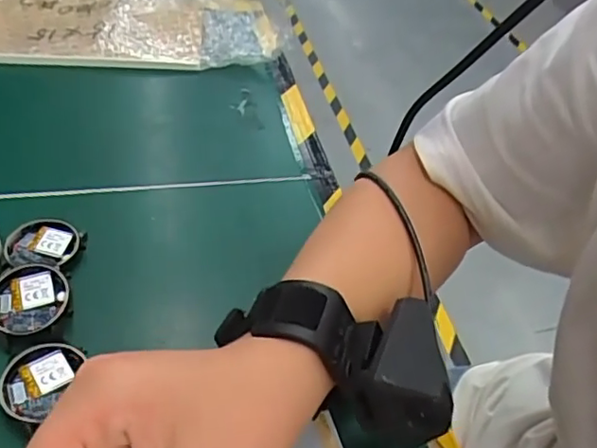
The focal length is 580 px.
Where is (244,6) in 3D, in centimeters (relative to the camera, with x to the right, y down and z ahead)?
(-5.9, -23.7, 63.2)

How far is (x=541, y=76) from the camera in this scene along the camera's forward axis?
0.30 metres

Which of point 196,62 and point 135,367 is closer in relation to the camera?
point 135,367

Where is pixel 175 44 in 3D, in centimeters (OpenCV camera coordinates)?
(-12.1, -17.7, 56.5)

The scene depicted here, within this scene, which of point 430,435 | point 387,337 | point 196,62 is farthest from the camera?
point 196,62

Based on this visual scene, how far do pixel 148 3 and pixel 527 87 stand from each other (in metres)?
0.46

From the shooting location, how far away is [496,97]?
0.33 m

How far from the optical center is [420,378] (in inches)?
9.03

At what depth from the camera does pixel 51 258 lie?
0.35 meters

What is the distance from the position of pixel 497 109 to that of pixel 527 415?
0.22m

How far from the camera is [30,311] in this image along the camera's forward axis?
1.036 ft

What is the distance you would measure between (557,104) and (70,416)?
25.3cm

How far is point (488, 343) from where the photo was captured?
1303 mm

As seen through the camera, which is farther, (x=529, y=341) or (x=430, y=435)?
(x=529, y=341)

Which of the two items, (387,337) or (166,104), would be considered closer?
(387,337)

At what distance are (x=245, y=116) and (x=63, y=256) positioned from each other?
212 millimetres

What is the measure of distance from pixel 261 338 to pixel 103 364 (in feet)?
0.23

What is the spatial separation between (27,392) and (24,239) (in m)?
0.11

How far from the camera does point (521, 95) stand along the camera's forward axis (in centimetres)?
31.0

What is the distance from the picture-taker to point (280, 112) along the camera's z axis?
1.689ft

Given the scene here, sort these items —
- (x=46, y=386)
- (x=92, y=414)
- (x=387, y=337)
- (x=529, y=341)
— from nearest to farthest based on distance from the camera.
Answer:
(x=92, y=414) < (x=387, y=337) < (x=46, y=386) < (x=529, y=341)

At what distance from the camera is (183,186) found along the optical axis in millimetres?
421

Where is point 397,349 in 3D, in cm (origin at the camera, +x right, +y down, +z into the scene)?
(4.1, 5.2, 24.8)
